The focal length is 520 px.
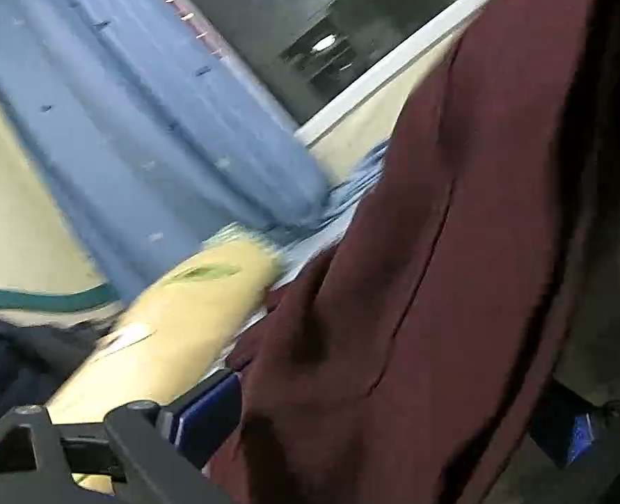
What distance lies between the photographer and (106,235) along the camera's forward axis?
1937 mm

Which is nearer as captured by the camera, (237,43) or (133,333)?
(133,333)

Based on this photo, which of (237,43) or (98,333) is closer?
(98,333)

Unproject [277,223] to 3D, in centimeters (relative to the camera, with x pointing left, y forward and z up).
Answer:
(11.0, 173.6, 9.6)

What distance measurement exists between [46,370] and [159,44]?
3.827 feet

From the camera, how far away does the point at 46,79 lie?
6.014ft

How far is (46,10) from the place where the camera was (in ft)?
5.665

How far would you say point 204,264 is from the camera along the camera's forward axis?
1087 millimetres

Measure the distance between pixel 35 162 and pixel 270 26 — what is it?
1101 millimetres

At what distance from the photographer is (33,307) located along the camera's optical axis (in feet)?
5.191

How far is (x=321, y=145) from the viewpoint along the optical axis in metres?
1.754

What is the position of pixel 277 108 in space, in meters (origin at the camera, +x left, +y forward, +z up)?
(0.130, 1.884, 0.531)

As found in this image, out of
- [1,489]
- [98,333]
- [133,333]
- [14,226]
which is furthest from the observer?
[14,226]

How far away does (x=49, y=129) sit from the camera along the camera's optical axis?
186.8 cm

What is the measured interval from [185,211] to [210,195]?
0.488 feet

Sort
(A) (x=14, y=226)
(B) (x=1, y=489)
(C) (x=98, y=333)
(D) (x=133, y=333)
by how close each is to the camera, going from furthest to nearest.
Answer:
(A) (x=14, y=226)
(C) (x=98, y=333)
(D) (x=133, y=333)
(B) (x=1, y=489)

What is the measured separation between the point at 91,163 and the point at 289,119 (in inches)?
31.11

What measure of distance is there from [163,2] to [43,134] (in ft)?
2.390

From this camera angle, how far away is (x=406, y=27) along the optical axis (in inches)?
67.57

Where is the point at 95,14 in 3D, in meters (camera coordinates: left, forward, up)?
(0.811, 1.635, 0.853)

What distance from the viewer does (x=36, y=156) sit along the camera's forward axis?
190.9 cm

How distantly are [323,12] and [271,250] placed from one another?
1027 mm

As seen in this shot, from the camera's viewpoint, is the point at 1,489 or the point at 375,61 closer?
the point at 1,489
